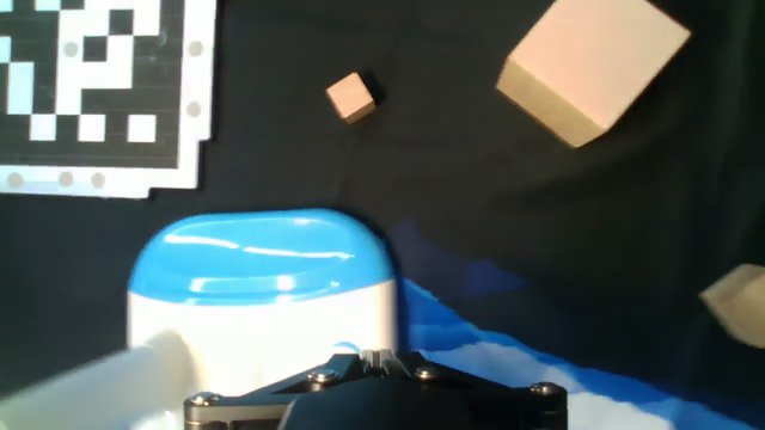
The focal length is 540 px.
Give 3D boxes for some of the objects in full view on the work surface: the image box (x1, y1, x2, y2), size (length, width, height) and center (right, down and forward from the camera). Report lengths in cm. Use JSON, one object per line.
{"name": "blue and white container", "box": [128, 210, 397, 395], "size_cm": [15.2, 9.7, 3.4], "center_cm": [-6.9, 4.8, 31.7]}
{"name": "wooden block", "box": [326, 73, 375, 123], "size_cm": [2.3, 2.1, 1.7], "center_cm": [-1.7, -6.8, 32.1]}

